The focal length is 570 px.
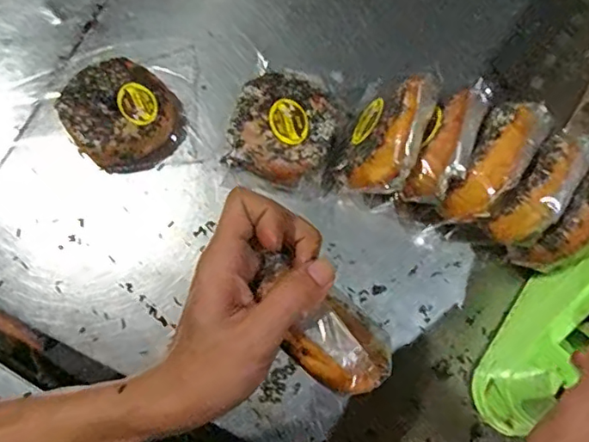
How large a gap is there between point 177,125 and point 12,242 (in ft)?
0.588

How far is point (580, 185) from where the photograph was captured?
409 millimetres

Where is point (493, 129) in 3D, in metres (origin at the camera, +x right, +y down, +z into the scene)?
(0.145, -0.066, 0.420)

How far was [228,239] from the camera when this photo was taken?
0.983 feet

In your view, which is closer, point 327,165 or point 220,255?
point 220,255

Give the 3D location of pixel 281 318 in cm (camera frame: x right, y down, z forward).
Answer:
(-0.7, 4.9, 28.5)

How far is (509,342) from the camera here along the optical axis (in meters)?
0.440

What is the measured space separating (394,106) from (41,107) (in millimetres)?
320

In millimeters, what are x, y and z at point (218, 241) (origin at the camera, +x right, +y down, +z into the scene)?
(-40, 11, 300)

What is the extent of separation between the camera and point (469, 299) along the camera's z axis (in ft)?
1.555

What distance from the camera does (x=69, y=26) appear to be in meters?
0.545

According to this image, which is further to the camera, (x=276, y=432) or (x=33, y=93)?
(x=33, y=93)

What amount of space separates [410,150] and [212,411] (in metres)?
0.239

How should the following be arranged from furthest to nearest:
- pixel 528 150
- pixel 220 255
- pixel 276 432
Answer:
1. pixel 276 432
2. pixel 528 150
3. pixel 220 255

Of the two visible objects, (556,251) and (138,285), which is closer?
(556,251)

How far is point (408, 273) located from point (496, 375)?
0.106 metres

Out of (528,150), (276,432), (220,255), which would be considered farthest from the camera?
(276,432)

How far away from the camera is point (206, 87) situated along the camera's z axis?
0.528 metres

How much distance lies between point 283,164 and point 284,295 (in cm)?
19.9

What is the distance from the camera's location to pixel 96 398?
30.0cm

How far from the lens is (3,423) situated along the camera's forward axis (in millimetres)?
302

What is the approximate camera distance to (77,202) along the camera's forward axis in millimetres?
495

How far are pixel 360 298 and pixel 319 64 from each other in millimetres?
264
